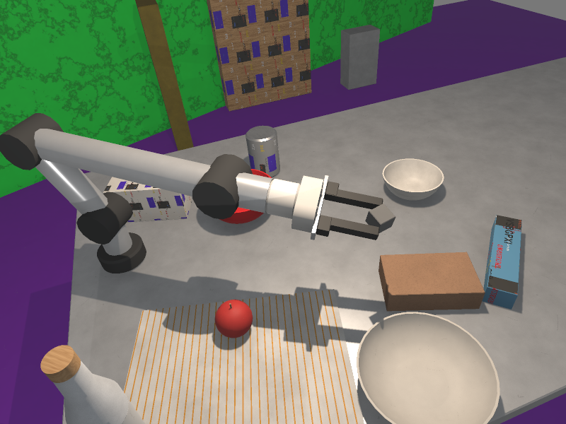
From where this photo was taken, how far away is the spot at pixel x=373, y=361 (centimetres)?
59.1 centimetres
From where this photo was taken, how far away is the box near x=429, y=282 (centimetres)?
65.9 centimetres
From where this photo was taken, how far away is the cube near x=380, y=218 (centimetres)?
55.7 centimetres
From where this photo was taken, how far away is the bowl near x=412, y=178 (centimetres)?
93.5 centimetres
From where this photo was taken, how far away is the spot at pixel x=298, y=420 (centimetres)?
54.9 centimetres
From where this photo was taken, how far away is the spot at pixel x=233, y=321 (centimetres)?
62.2 centimetres
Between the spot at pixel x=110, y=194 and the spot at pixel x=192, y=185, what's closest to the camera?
The spot at pixel x=192, y=185
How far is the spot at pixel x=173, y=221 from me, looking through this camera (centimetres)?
89.8 centimetres
